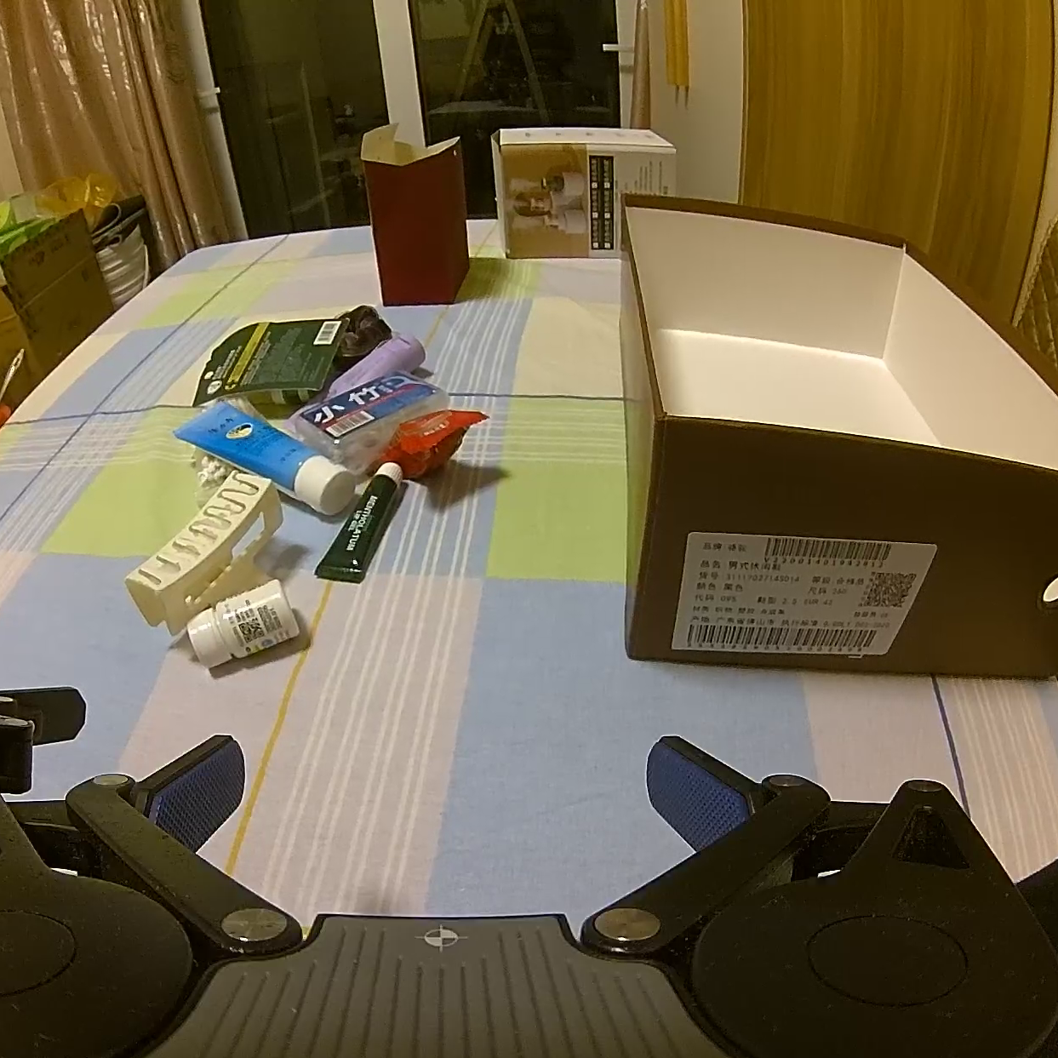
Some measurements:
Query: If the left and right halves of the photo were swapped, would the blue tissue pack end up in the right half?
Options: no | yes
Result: yes
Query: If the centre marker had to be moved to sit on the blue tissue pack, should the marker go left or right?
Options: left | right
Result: left
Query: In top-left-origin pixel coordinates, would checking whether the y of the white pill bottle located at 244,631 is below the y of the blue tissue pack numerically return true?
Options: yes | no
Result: no
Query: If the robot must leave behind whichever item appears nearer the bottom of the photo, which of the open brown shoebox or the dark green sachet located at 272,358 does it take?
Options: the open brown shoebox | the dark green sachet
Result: the dark green sachet
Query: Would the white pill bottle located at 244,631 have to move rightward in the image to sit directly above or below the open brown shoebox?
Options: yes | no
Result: yes
